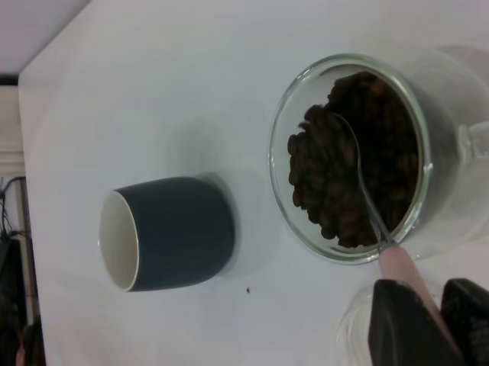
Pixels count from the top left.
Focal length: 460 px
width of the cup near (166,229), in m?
The real width of the cup near (166,229) is roughly 0.114 m.
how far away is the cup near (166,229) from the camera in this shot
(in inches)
The cup near (166,229) lies at roughly 13.6 in from the camera.
